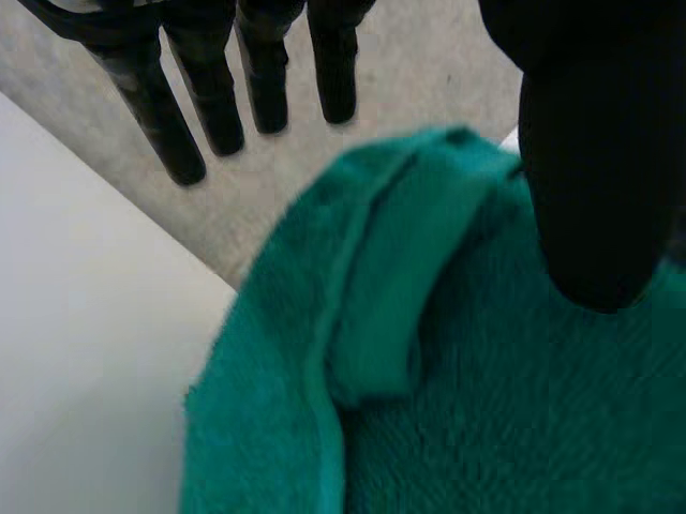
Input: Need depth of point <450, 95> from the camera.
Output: 50.6 cm.
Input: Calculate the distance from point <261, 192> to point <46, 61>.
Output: 25.3 cm.
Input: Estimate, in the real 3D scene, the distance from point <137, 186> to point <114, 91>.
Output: 10.2 cm.
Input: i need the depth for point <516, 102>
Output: 52.2 cm.
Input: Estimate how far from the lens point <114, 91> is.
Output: 44.6 cm.
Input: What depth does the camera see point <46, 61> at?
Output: 43.2 cm.
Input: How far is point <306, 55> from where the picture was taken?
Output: 47.2 cm.
